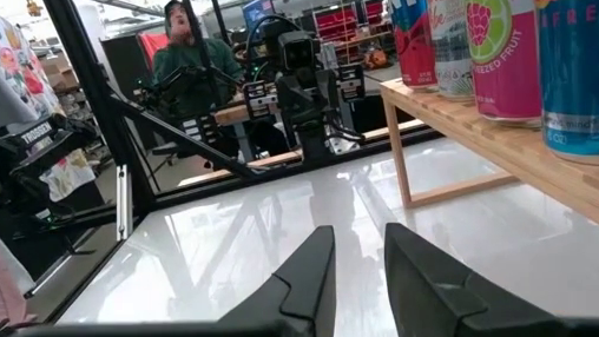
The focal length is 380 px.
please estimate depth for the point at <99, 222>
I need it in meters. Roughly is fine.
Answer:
0.81
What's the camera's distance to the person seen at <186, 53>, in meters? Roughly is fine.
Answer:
2.28
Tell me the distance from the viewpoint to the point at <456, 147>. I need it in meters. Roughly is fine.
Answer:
0.68
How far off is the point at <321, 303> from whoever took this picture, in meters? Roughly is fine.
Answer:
0.07
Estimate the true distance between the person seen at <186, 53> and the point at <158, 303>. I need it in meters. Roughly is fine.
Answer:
2.06
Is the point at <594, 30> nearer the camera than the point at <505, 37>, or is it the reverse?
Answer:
point at <594, 30>
